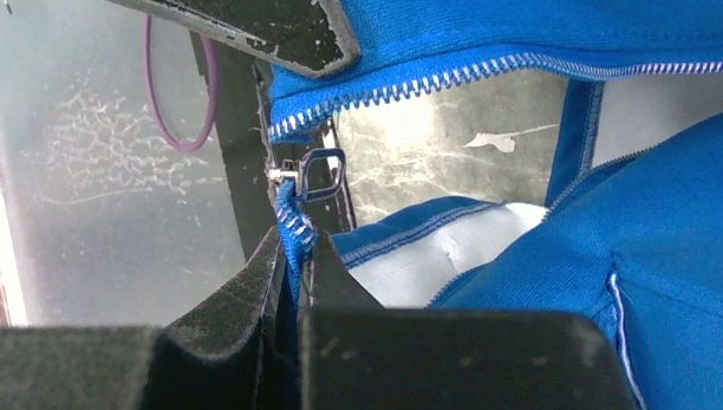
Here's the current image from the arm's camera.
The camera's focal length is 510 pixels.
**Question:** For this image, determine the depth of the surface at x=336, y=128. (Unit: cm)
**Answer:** 42.5cm

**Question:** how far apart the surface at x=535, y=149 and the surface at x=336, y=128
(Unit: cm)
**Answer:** 15.7cm

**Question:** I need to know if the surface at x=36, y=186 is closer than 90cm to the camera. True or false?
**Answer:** true

